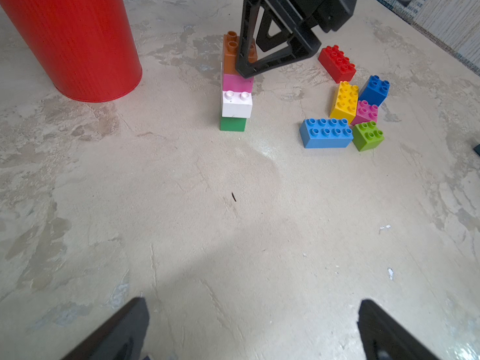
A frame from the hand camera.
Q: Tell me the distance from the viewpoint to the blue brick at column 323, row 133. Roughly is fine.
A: 0.29 metres
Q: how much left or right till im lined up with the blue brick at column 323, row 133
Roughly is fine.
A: right 0.09 metres
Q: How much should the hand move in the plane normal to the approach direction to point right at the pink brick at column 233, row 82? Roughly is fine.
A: left 0.03 metres, up 0.07 metres
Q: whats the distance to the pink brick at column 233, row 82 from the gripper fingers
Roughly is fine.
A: 0.22 metres
